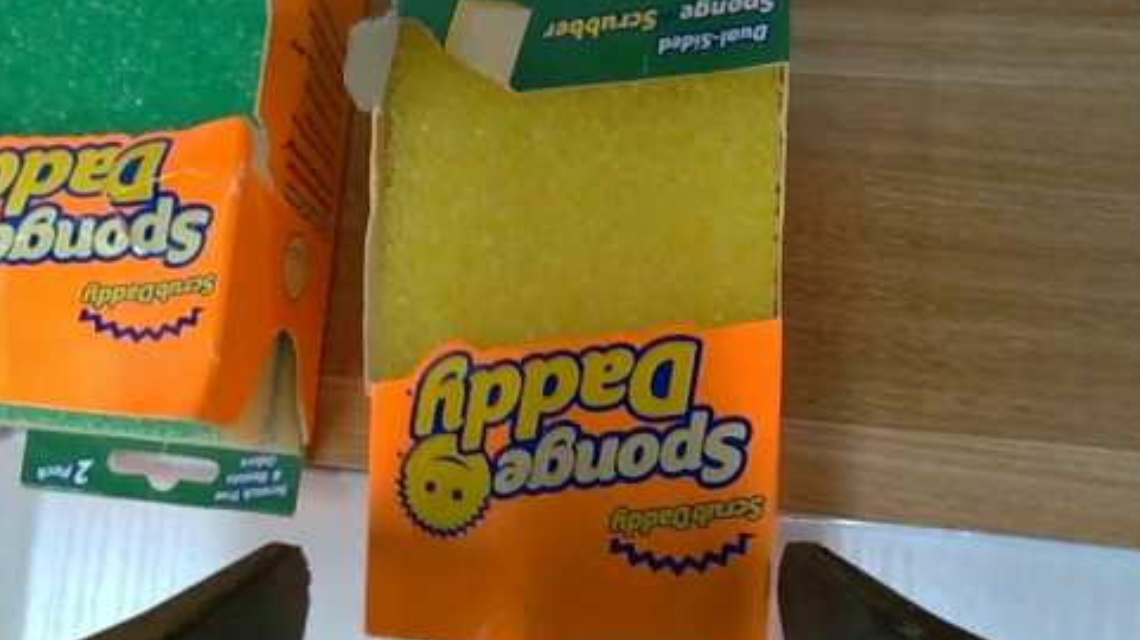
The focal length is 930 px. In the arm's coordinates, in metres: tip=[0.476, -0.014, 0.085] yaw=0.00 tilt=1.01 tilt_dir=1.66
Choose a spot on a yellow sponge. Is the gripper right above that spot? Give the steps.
Yellow sponge: at (596, 209)
Spot straight below the gripper: (540, 567)
Offset right in the image ~ 0.009 m
Offset up in the image ~ 0.059 m
Image right, in the arm's axes = (cos(yaw), sin(yaw)) = (cos(0.00), sin(0.00)) = (1.000, 0.000)
Image up, in the arm's axes = (-sin(yaw), cos(yaw)) = (0.000, 1.000)
Move = offset right * image right + offset up * image up = 0.009 * (1.000, 0.000) + 0.059 * (0.000, 1.000) = (0.009, 0.059) m
Target = tip + move = (0.476, -0.014) + (0.009, 0.059) = (0.485, 0.045) m
Distance to move = sqrt(0.009**2 + 0.059**2) = 0.060 m
Lined up (within 0.02 m)? 0.060 >= 0.02, so no
